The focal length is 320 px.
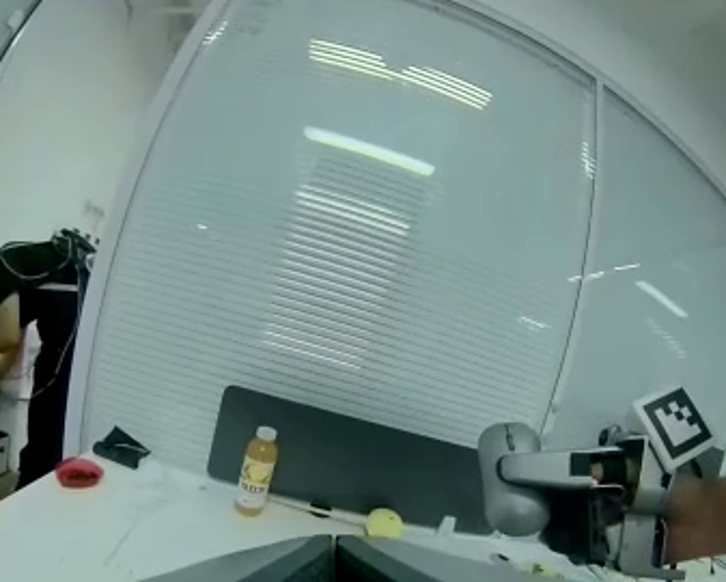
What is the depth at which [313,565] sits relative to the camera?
0.071 m

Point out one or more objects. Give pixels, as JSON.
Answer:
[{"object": "person", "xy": [7, 341]}]

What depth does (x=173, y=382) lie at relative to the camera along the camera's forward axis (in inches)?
25.97

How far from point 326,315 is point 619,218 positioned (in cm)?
96.4

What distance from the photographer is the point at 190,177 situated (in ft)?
2.464

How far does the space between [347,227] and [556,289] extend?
57.9 cm

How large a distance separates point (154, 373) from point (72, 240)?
2.639 feet

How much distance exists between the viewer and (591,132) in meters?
0.970

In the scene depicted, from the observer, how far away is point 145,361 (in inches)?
25.97

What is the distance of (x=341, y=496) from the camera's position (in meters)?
0.650

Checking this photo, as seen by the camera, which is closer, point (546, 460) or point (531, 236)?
point (546, 460)

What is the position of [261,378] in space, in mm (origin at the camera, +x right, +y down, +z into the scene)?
(-229, 191, 690)

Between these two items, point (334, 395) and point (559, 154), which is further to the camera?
point (559, 154)

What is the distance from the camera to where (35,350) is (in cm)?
84.1

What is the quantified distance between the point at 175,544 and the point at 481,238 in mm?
931

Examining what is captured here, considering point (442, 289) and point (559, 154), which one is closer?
point (442, 289)

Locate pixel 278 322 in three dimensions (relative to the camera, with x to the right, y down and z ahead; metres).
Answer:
(-0.189, 0.066, 0.719)

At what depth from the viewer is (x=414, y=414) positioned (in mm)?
726
